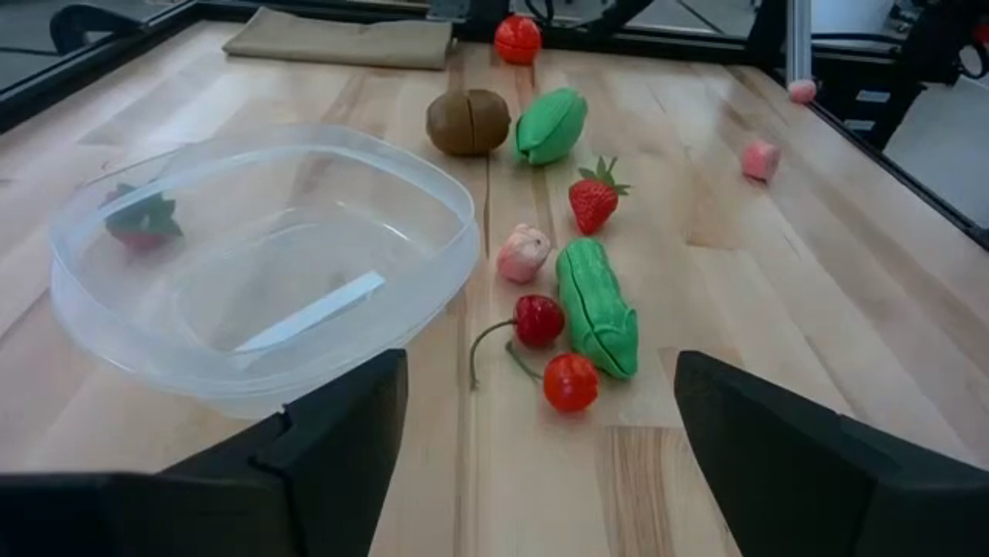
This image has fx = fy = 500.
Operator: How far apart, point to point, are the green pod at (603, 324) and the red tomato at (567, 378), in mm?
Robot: 33
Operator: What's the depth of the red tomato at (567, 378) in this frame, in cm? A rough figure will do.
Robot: 21
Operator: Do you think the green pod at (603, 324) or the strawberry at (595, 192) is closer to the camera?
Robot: green pod
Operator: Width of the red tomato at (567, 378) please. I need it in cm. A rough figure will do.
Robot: 2
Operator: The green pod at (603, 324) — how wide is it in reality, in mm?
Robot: 27
